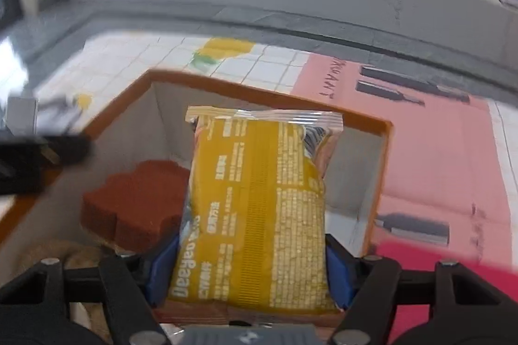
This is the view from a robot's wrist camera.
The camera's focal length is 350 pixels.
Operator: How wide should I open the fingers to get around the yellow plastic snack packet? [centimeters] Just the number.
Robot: 5.0
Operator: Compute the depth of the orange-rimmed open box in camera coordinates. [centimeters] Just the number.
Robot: 21.2
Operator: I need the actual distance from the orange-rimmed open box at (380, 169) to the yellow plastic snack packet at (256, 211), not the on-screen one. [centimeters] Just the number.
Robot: 12.1
